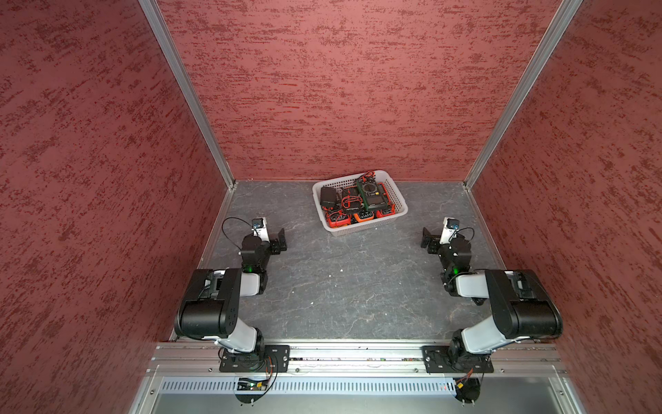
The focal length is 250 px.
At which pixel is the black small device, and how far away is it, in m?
(327, 196), 1.061 m
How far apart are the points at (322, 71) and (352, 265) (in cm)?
70.3
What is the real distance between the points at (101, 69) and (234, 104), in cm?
40.8
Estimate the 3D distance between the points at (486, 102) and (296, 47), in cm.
72.4
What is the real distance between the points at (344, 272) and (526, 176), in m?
0.744
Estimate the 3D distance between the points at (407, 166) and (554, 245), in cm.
62.9
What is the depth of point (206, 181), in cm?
105.7
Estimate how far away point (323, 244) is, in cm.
101.8
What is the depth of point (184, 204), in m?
0.905
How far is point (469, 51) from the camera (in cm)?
81.6
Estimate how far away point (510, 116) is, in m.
0.977
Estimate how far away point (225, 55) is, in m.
0.826
